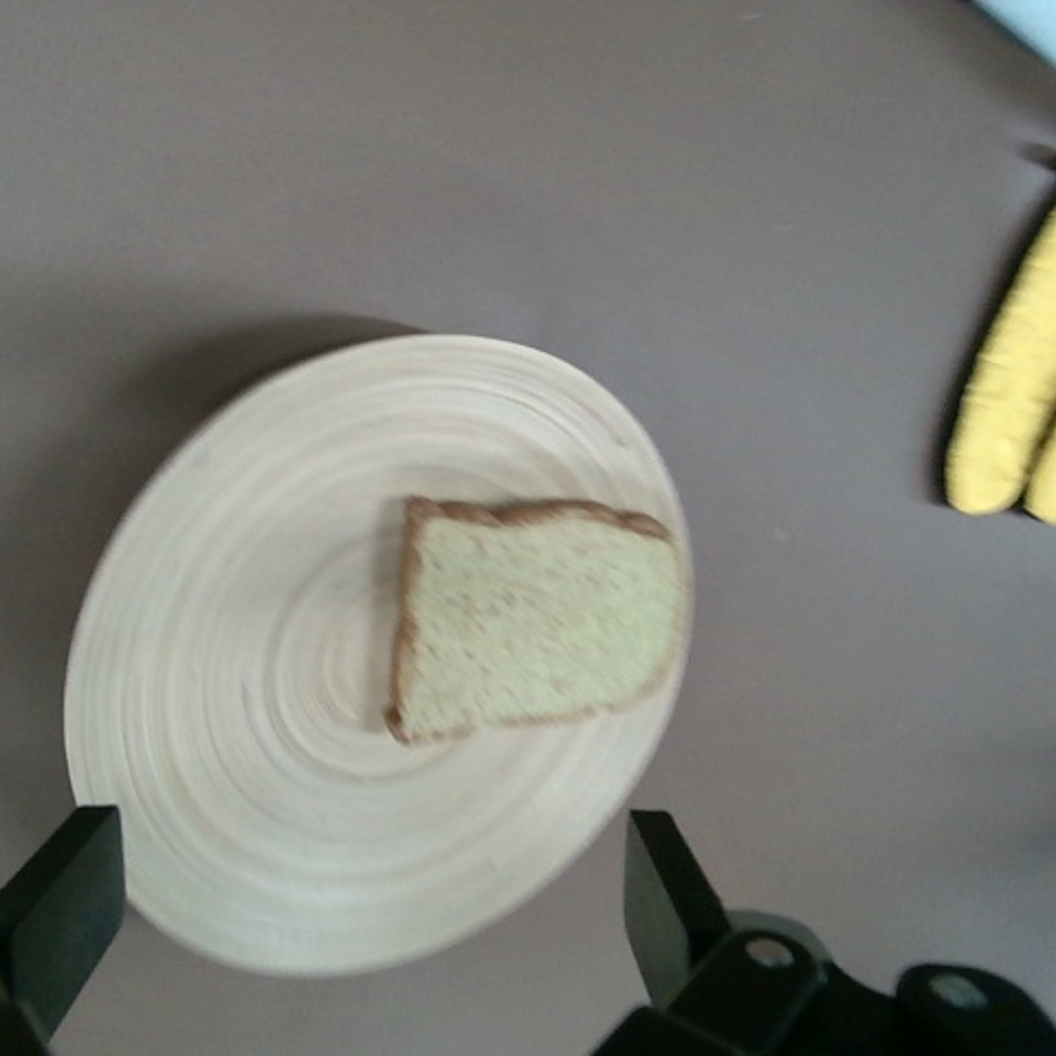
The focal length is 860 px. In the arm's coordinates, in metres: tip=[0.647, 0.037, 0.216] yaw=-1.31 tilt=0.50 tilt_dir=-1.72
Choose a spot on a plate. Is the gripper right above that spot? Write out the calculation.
Plate: pixel (304, 845)
Going straight down, the gripper lands at: (175, 582)
Error right in the image ≈ 0.049 m
Error up in the image ≈ -0.146 m
Image right, in the arm's axes = (cos(yaw), sin(yaw)) = (cos(-1.31), sin(-1.31)) = (0.258, -0.966)
Image up, in the arm's axes = (-sin(yaw), cos(yaw)) = (0.966, 0.258)
Move = error right × image right + error up × image up = 0.049 × (0.258, -0.966) + (-0.146) × (0.966, 0.258) = (-0.128, -0.085) m
Target = tip + move = (0.647, 0.037) + (-0.128, -0.085) = (0.519, -0.048) m
Length of the move = √((-0.128)² + (-0.085)²) = 0.154 m
Lined up (within 0.02 m)? 0.154 ≥ 0.02, so no
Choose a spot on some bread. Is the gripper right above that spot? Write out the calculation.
Bread: pixel (544, 610)
Going straight down, the gripper lands at: (175, 582)
Error right in the image ≈ 0.166 m
Error up in the image ≈ -0.040 m
Image right, in the arm's axes = (cos(yaw), sin(yaw)) = (cos(-1.31), sin(-1.31)) = (0.258, -0.966)
Image up, in the arm's axes = (-sin(yaw), cos(yaw)) = (0.966, 0.258)
Move = error right × image right + error up × image up = 0.166 × (0.258, -0.966) + (-0.040) × (0.966, 0.258) = (0.004, -0.171) m
Target = tip + move = (0.647, 0.037) + (0.004, -0.171) = (0.651, -0.134) m
Length of the move = √(0.004² + (-0.171)²) = 0.171 m
Lined up (within 0.02 m)? 0.171 ≥ 0.02, so no
